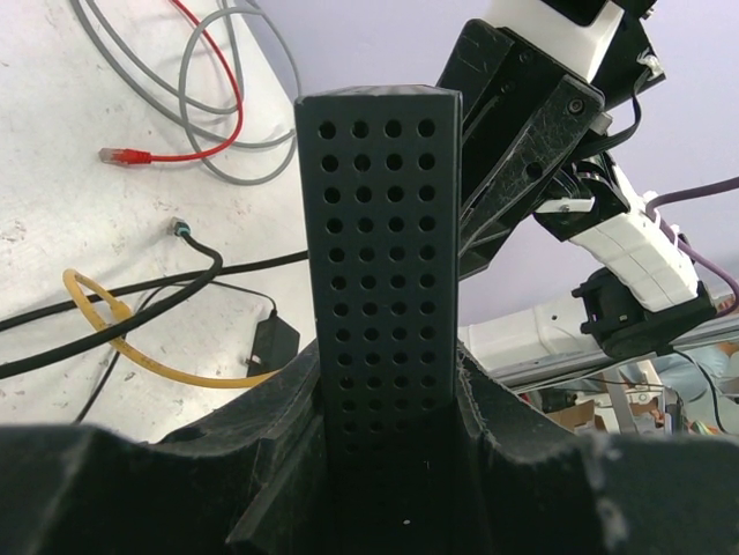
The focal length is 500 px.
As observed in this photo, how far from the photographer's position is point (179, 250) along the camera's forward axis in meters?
0.54

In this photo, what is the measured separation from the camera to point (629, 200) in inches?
14.44

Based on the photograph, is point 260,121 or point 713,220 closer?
point 260,121

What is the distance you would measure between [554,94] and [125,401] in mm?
411

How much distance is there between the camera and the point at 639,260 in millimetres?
414

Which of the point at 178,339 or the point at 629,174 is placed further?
the point at 629,174

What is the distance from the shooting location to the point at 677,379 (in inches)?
33.11

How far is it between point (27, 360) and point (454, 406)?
0.41m

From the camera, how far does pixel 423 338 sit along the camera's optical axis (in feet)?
0.29

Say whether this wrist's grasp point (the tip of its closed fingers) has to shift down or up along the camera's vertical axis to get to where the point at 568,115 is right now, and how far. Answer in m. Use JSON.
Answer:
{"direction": "up", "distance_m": 0.089}

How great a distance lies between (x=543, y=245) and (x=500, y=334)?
317mm

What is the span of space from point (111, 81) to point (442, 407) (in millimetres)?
573

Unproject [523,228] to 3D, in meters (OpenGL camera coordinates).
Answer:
(0.268, 0.085, -0.847)

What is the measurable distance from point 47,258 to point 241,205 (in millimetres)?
253

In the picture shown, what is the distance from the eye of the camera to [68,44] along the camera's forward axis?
507mm

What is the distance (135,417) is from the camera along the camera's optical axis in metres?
0.44

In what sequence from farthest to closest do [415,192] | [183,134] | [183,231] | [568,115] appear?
[183,134]
[183,231]
[568,115]
[415,192]

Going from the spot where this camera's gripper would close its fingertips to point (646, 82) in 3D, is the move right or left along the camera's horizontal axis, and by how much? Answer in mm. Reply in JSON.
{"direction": "right", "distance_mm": 150}

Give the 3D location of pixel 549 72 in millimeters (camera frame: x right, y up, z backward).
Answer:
(80, 91, -217)

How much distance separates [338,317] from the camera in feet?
0.29

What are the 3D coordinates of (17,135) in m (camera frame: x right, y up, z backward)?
(-0.290, 0.117, -0.438)

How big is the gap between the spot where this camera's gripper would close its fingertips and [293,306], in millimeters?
530

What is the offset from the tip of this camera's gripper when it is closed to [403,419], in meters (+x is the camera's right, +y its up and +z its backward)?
(-0.002, -0.004, 0.067)

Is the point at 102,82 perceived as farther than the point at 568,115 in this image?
Yes

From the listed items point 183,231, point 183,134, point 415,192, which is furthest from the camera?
point 183,134

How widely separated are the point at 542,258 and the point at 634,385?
0.30 m

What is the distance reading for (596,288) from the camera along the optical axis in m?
0.54
